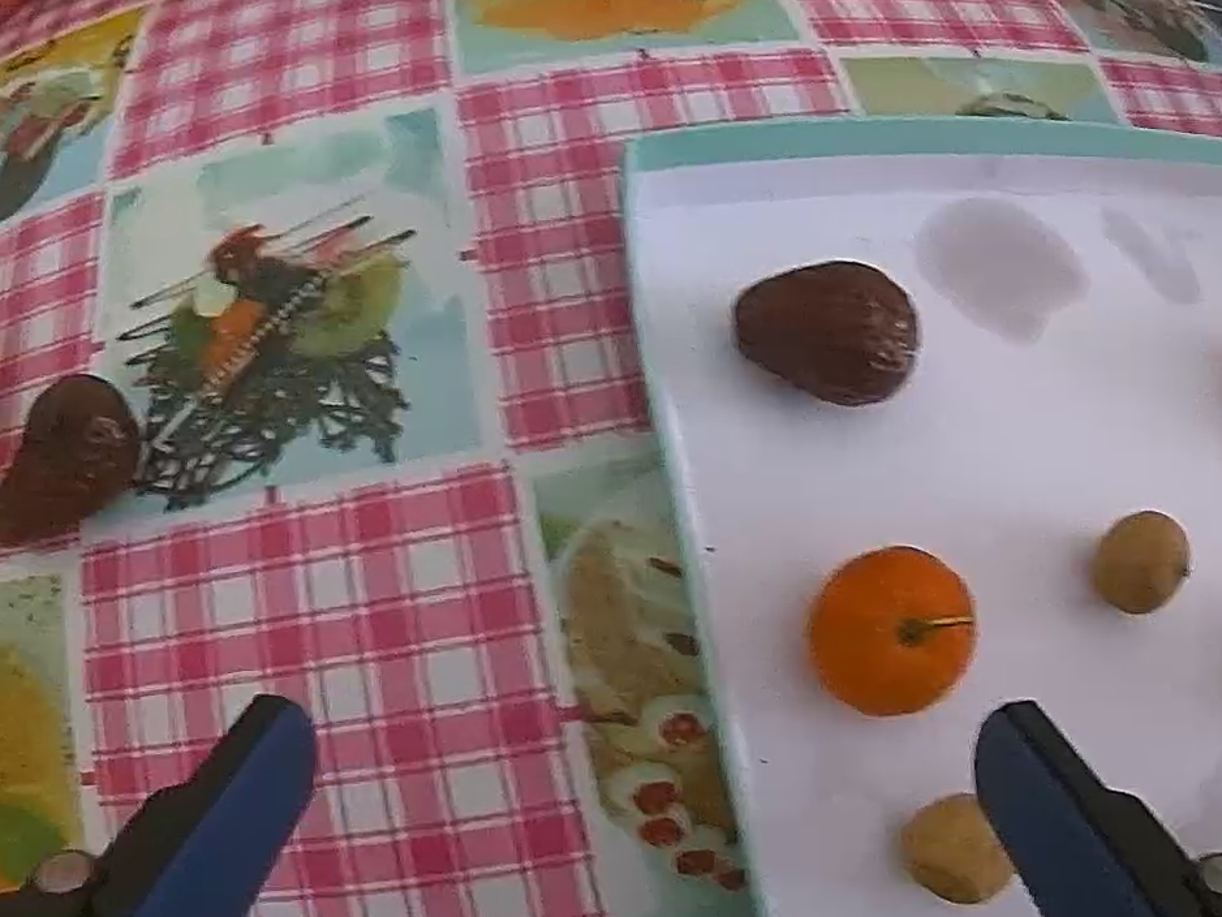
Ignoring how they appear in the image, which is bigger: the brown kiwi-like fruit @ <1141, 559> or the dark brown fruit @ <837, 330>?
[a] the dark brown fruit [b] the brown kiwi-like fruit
a
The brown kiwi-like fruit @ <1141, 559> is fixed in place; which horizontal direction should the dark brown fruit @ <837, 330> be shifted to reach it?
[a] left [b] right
b
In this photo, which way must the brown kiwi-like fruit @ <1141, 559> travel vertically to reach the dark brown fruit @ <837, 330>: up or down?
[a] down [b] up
b
